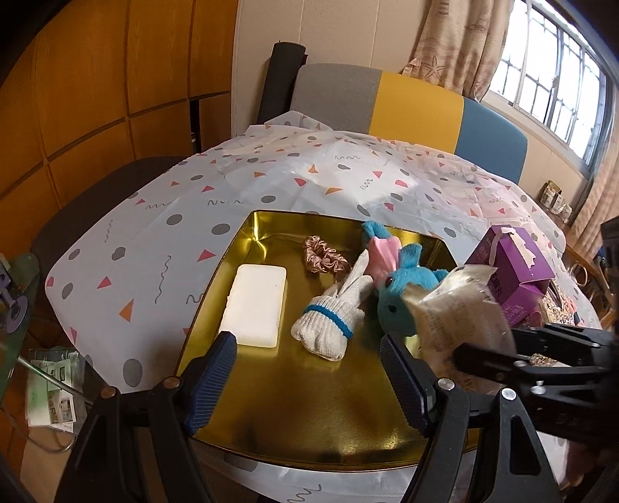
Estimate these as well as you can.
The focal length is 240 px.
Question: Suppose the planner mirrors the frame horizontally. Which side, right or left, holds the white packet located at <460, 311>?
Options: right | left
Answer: left

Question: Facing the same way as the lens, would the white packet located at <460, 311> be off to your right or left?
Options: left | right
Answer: right

